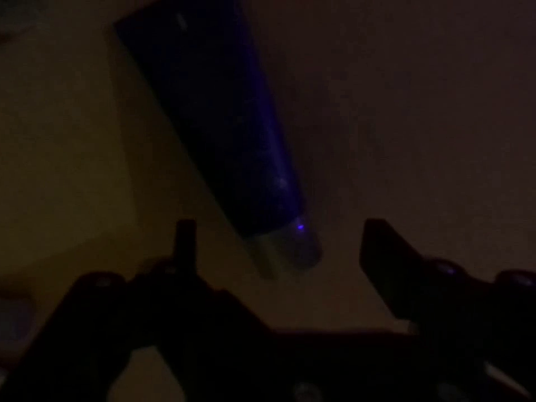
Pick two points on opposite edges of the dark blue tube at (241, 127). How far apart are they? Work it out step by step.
Physical size ≈ 3.8 cm
Endpoints: (191, 158), (275, 107)
Size in pixels = √((275 − 191)² + (158 − 107)²) = 98 px
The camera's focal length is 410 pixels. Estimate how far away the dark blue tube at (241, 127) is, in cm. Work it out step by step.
Depth = focal length × physical size / size in pixels = 410 × 3.8 / 98 = 15.9 cm
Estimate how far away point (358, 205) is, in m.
0.190
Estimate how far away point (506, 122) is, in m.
0.179
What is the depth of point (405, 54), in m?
0.167
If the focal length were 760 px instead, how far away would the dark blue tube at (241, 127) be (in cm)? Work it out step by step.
Depth = focal length × physical size / size in pixels = 760 × 3.8 / 98 = 29.5 cm
